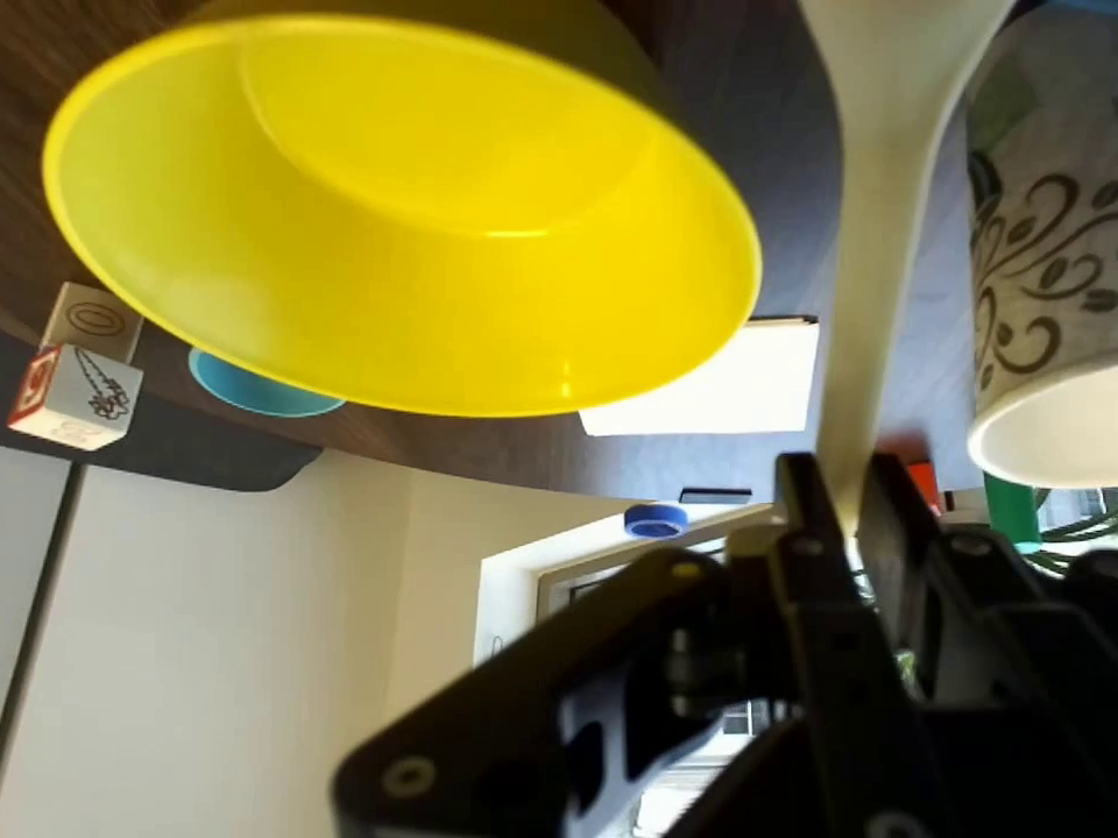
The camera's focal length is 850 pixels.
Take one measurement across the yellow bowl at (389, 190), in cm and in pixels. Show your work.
Physical span ≈ 16.3 cm
Edge pixels: (51, 208), (743, 208)
Span in the image = 743 - 51 = 692 px
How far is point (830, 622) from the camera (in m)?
0.101
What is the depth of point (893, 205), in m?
0.132
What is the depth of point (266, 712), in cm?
150.5
